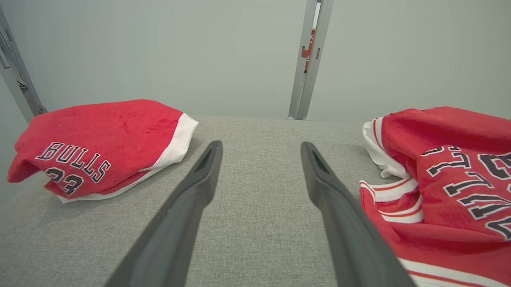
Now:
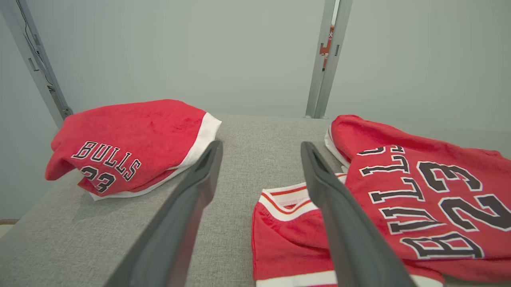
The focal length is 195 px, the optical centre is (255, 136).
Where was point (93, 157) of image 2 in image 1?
[59, 158]
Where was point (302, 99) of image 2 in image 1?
[284, 100]
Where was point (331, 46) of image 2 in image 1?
[313, 49]
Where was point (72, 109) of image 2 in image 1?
[47, 109]
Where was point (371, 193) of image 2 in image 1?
hidden
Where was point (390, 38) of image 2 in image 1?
[368, 42]
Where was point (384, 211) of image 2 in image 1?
hidden
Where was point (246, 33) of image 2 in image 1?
[228, 34]
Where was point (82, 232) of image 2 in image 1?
[48, 236]
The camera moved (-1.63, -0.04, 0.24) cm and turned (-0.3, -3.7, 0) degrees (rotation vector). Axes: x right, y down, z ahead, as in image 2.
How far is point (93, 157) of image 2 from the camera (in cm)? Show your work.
Match in image 1: (59, 158)
Lens distortion: too large to triangulate
Depth ≈ 19.1 cm
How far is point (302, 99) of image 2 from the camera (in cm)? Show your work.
Match in image 1: (284, 100)
Lens distortion: small
Without the rotation = (284, 100) rotated by (0.3, 3.7, 0) degrees = (297, 99)
Parallax in x = 297 − 302 = -5 px, too small to triangulate
Depth ≈ 72.0 cm
